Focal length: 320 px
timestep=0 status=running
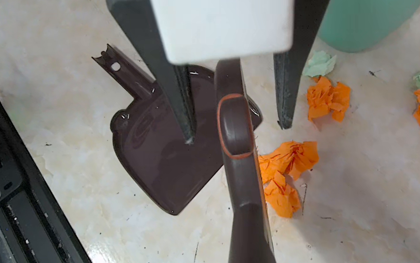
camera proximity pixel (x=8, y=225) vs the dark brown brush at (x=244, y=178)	The dark brown brush at (x=244, y=178).
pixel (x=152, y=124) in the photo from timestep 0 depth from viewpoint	43 cm.
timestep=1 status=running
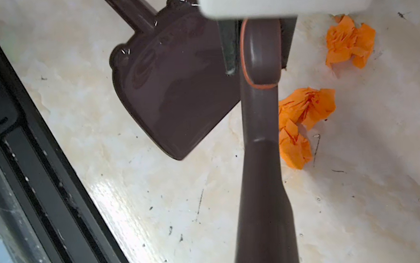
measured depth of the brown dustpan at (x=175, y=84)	38 cm.
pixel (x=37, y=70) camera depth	42 cm.
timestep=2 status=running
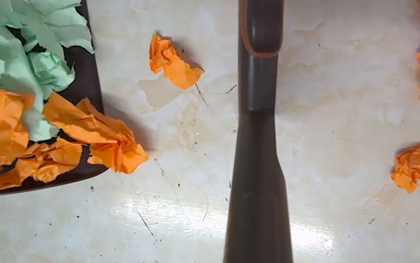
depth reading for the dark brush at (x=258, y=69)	13 cm.
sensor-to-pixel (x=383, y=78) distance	26 cm.
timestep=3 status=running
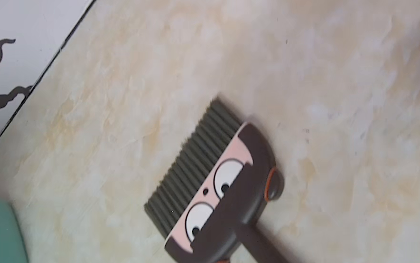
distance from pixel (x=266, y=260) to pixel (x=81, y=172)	31 cm.
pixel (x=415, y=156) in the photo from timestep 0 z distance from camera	36 cm.
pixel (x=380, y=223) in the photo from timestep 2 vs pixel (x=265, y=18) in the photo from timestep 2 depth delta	15 cm.
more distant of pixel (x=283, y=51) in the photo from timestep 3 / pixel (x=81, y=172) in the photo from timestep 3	Pixel (x=81, y=172) in the photo from timestep 3.
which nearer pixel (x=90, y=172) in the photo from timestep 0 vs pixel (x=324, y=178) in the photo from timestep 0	Pixel (x=324, y=178) in the photo from timestep 0.
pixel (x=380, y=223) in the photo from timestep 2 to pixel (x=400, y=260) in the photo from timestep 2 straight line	4 cm.
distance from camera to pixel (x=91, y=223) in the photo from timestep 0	40 cm.
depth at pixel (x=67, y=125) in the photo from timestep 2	28 cm.
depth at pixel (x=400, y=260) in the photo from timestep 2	28 cm.
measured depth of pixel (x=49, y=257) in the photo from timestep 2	36 cm.
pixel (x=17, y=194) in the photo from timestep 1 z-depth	38 cm.
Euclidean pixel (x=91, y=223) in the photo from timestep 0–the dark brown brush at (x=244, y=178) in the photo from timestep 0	30 cm.
